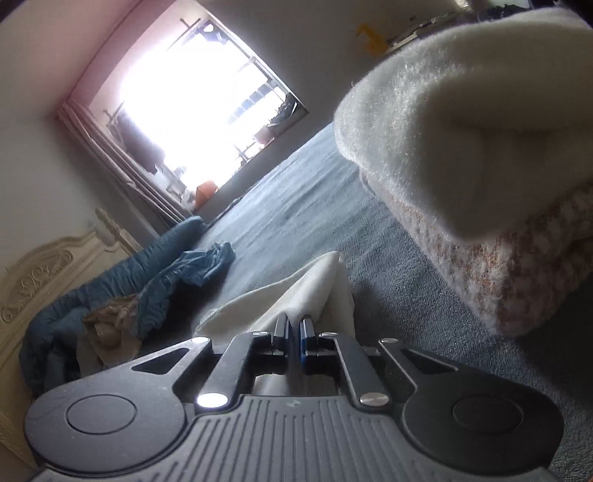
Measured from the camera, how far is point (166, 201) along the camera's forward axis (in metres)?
2.271

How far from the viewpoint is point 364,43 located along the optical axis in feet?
5.134

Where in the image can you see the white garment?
[308, 289]

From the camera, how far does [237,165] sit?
281.4 cm

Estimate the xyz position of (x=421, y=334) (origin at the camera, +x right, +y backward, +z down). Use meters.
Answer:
(0.078, -0.154, 0.049)

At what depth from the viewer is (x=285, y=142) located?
2133 mm

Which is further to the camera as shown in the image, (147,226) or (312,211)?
(147,226)

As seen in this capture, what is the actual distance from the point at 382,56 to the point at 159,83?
217.2 centimetres

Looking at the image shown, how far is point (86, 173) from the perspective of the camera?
1963 millimetres

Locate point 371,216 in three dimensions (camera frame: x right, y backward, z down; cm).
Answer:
(9.1, -31.5, -4.6)

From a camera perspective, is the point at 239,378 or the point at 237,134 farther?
the point at 237,134

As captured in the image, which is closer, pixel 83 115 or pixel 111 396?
pixel 111 396

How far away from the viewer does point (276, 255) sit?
1.486ft

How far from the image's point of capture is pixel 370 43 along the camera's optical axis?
4.989ft

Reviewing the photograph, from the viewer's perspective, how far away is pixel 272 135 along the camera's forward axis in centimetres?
241.6

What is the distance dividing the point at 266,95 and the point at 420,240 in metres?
2.877

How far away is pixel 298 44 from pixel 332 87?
0.451 metres

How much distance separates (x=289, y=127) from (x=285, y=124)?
80mm
